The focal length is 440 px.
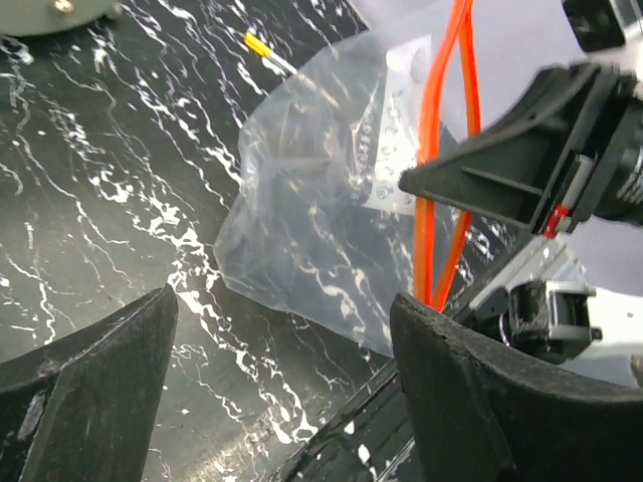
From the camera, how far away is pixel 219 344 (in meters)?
0.424

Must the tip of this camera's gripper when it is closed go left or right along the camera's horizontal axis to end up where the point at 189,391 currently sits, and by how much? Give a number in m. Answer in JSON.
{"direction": "left", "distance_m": 0.109}

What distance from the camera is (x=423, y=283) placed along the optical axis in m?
0.292

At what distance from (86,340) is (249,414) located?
13.83 inches

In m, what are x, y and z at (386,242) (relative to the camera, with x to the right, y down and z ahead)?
(0.084, 0.002, 0.580)

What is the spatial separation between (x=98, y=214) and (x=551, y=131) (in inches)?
15.30

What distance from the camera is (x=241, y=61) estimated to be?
0.587 metres

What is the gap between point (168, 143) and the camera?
0.485 m

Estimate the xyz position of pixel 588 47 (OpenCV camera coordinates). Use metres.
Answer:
(0.168, -0.122, 0.287)

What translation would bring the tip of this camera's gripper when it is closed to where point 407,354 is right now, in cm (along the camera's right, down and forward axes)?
(3.9, 1.3, -2.1)

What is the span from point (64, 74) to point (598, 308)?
62.3 cm

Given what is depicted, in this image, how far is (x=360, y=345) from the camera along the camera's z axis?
19.67 inches

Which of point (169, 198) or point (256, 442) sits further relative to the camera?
point (169, 198)

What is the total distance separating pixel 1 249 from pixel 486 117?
2.300 ft

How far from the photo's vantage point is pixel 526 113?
0.264m

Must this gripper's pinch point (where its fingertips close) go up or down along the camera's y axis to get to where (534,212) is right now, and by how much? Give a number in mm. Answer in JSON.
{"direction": "up", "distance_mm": 37}

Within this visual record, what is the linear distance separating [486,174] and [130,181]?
0.350 meters

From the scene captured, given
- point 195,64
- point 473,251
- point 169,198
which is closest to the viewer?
point 169,198

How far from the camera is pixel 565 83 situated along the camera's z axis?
10.07 inches

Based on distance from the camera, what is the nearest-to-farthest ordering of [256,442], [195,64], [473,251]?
[256,442] → [195,64] → [473,251]

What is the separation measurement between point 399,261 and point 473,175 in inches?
12.30

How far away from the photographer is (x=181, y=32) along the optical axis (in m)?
0.558

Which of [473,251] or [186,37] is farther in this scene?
[473,251]

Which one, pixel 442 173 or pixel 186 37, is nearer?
pixel 442 173

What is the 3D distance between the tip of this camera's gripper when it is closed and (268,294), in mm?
324

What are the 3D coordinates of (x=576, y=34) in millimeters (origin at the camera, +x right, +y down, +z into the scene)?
(163, -133, 291)

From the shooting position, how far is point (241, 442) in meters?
0.399
